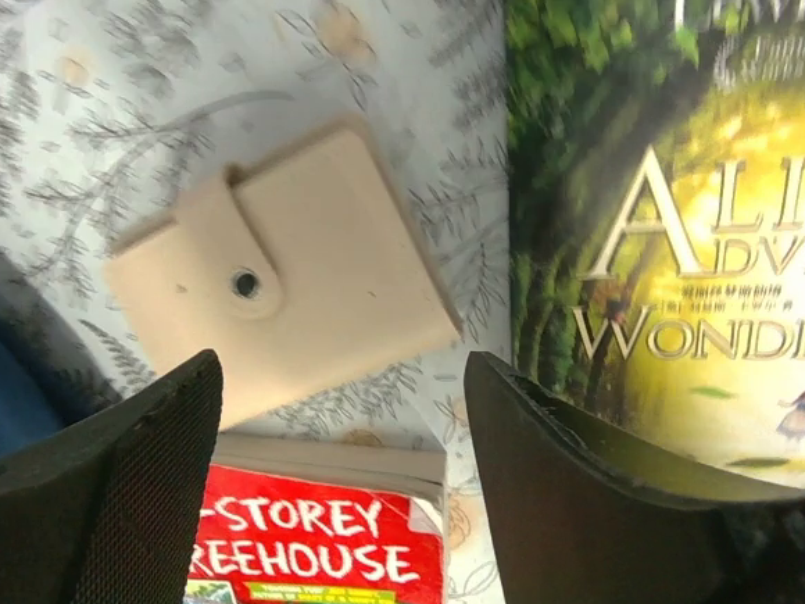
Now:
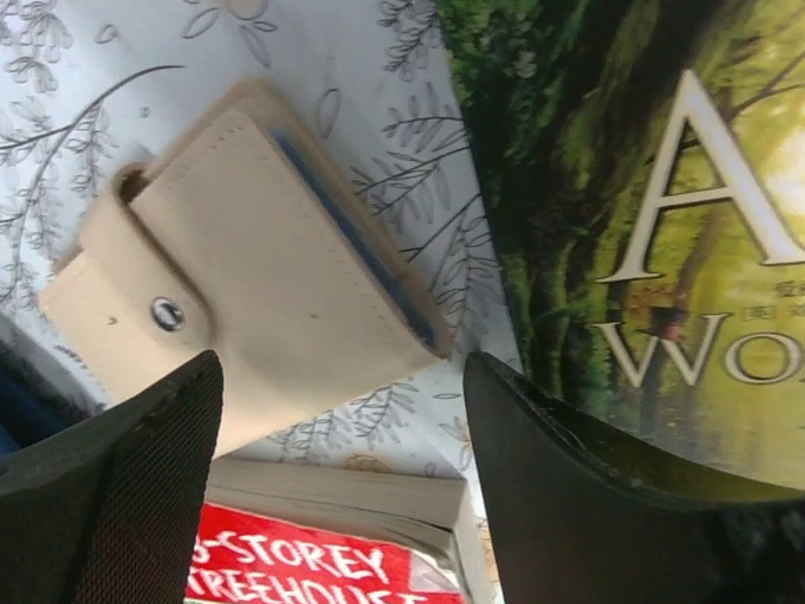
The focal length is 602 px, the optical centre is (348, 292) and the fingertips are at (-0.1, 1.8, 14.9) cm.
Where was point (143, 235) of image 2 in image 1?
[241, 216]
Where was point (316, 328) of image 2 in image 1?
[372, 304]
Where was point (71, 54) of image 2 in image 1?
[196, 74]
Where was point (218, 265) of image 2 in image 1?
[299, 248]
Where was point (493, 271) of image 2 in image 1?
[499, 277]
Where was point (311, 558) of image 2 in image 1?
[308, 518]
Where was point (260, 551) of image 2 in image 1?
[256, 516]
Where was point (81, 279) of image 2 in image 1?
[160, 251]
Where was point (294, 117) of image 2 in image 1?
[377, 147]
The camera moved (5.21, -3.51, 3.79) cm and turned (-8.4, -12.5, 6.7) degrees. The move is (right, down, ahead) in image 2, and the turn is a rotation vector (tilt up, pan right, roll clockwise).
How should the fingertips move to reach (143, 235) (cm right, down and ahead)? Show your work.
Same point in image 1: (241, 216)
Lens distortion: small
Corrected for the turn = (241, 216) rotated by (8.4, 12.5, -6.7) degrees = (359, 131)
Disparity in x = 359 − 143 = 216 px
Pixels from centre = 359 − 348 = 11 px
Depth = (focal length × move right − pixels from centre × move ahead) / disparity = (602 × 5.21 − 11 × 3.79) / 216 = (3136.42 − 41.69) / 216 = 3094.73 / 216 = 14.3 cm
Right of the camera = (x − centre x) × depth / focal length = (143 − 348) × 14.3 / 602 = -4.9 cm
Down from the camera = (y − centre y) × depth / focal length = (235 − 292) × 14.3 / 602 = -1.4 cm
From the fingertips = (right, down, depth) − fingertips = (-4.9, -1.4, 14.3) − (-0.1, 1.8, 14.9) = (-4.8, -3.2, -0.6) cm
Between the fingers? no
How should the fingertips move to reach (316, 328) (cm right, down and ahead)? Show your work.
Same point in image 1: (372, 304)
Lens distortion: small
Corrected for the turn = (372, 304) rotated by (8.4, 12.5, -6.7) degrees = (504, 203)
Disparity in x = 504 − 316 = 188 px
Pixels from centre = 504 − 348 = 156 px
Depth = (focal length × move right − pixels from centre × move ahead) / disparity = (602 × 5.21 − 156 × 3.79) / 188 = (3136.42 − 591.24) / 188 = 2545.18 / 188 = 13.5 cm
Right of the camera = (x − centre x) × depth / focal length = (316 − 348) × 13.5 / 602 = -0.7 cm
Down from the camera = (y − centre y) × depth / focal length = (328 − 292) × 13.5 / 602 = 0.8 cm
From the fingertips = (right, down, depth) − fingertips = (-0.7, 0.8, 13.5) − (-0.1, 1.8, 14.9) = (-0.6, -1.0, -1.4) cm
Between the fingers? maybe
